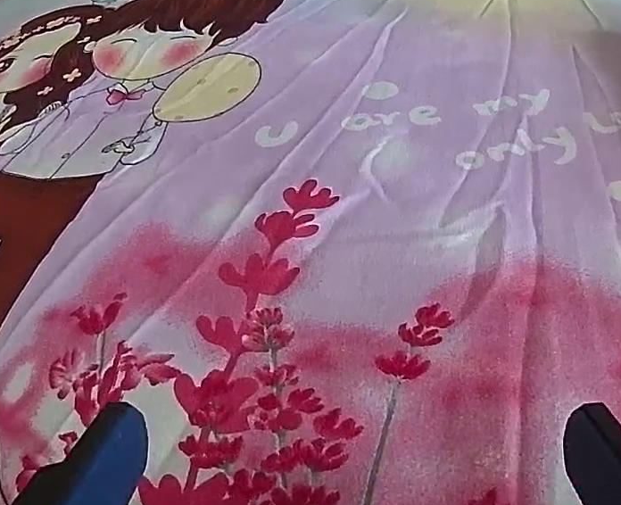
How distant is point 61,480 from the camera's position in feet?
0.269

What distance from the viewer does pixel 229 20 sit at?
35.1 cm

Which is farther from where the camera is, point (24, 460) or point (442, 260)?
point (442, 260)

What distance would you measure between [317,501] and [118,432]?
0.225 feet

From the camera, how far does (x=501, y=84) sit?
0.887ft

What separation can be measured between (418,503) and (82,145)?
0.250 m

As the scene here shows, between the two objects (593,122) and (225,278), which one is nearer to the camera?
(225,278)

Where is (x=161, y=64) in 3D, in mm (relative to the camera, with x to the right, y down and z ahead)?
(-98, -120, 330)

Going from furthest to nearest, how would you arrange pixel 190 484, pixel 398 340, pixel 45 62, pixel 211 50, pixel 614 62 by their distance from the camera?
pixel 45 62, pixel 211 50, pixel 614 62, pixel 398 340, pixel 190 484

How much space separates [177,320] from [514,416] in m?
0.120

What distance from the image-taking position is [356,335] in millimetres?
180

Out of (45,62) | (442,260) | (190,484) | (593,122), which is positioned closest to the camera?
(190,484)

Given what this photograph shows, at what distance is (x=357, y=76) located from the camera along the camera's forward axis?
289mm

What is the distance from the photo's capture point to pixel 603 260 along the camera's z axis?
7.35 inches

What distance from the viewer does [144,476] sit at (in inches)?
6.07

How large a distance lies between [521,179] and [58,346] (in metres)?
0.202

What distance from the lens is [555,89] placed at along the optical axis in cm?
26.2

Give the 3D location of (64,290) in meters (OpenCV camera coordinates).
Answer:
(-0.102, 0.015, 0.211)

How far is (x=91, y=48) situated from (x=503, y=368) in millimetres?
343

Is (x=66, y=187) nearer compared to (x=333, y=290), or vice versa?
(x=333, y=290)

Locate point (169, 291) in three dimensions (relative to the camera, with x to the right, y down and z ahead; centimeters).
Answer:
(-5.4, 1.5, 20.4)

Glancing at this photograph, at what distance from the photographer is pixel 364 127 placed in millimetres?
259

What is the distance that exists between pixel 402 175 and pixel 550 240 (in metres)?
0.069
